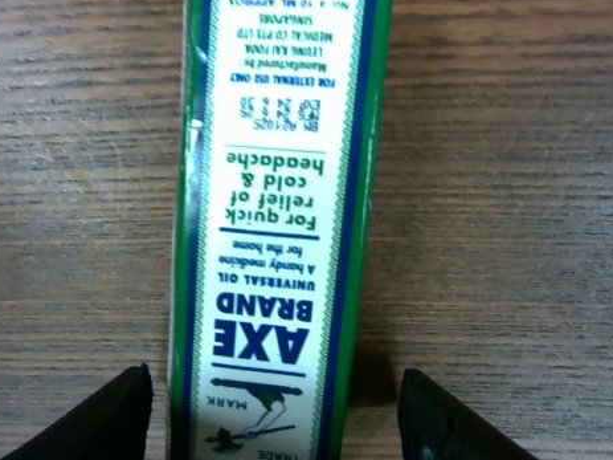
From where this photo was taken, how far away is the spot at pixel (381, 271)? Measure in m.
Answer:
0.098
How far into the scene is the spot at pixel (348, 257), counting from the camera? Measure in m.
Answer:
0.071
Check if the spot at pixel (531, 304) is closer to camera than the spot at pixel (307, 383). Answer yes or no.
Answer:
no
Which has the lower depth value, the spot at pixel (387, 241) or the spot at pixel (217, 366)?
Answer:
spot at pixel (217, 366)
